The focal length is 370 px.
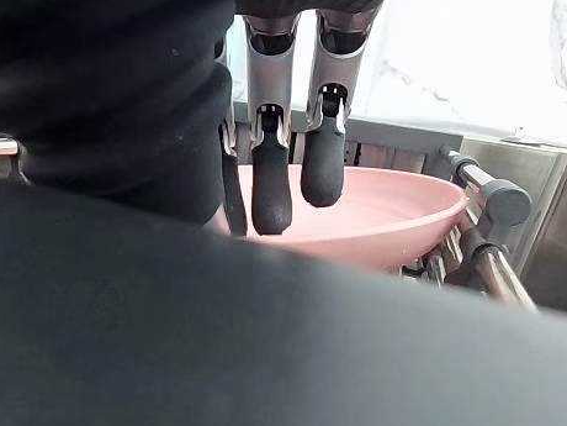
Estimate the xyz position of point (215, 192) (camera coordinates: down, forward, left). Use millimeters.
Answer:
(-3, 62, 11)

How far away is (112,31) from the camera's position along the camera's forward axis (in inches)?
1.65

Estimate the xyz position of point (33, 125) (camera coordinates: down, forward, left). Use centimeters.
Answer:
(-1.1, 4.6, 3.2)

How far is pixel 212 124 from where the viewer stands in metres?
0.058

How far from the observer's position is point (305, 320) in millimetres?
35

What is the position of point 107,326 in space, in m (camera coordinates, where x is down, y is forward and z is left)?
(0.010, 0.031, 0.016)

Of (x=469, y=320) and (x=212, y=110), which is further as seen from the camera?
(x=212, y=110)

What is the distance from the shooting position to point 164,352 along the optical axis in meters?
0.040

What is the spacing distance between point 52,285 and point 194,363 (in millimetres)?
17

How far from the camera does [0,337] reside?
1.49 inches

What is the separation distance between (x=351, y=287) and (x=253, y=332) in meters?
0.012

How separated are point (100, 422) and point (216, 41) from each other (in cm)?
5.0

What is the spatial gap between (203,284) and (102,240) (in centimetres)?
1.4

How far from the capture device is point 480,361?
32mm

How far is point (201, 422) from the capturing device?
0.026m

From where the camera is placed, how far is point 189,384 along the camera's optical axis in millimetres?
28

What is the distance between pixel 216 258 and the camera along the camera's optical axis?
0.045 metres

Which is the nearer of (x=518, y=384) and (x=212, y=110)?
(x=518, y=384)

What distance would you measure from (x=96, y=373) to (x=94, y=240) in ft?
0.060

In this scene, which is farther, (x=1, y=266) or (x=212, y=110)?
(x=212, y=110)
